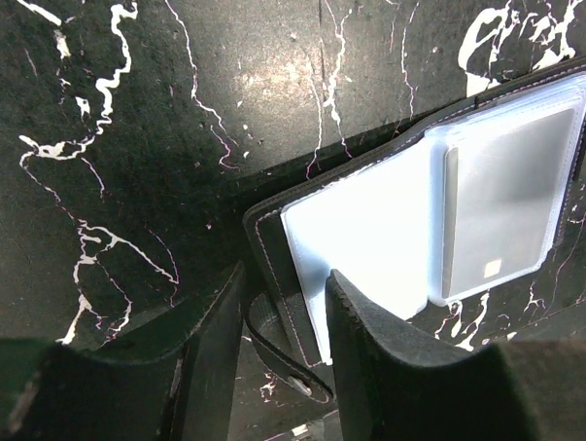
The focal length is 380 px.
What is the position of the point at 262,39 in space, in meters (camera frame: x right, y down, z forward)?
(-0.009, -0.051, 0.109)

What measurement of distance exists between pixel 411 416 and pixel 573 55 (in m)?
0.166

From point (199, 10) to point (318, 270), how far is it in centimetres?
9.4

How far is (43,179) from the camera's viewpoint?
0.107 meters

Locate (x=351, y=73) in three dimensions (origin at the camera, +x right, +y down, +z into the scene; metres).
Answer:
(0.019, -0.047, 0.124)

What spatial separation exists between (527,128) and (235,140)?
0.109 metres

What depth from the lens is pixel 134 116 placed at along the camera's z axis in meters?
0.107

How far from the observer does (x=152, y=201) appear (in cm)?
12.2

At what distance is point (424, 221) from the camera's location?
0.159 m

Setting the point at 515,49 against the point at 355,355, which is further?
the point at 515,49

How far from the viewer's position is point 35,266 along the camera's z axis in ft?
0.392

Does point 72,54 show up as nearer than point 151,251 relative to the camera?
Yes

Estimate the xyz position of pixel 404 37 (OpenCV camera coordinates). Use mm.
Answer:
(36, -59, 124)

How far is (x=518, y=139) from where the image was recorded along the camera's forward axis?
145 mm

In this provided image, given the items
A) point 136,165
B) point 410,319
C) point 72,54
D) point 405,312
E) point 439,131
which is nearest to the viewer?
point 72,54

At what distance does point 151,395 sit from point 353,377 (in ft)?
0.154

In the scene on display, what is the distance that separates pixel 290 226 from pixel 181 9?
0.232 ft

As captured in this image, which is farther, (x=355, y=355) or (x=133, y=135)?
(x=133, y=135)

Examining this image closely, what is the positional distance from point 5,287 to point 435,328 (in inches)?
8.40

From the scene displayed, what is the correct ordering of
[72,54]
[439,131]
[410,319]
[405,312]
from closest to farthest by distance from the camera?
[72,54]
[439,131]
[405,312]
[410,319]

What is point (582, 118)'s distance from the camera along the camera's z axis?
6.05 inches

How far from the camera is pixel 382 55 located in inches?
4.89

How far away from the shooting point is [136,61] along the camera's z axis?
100mm
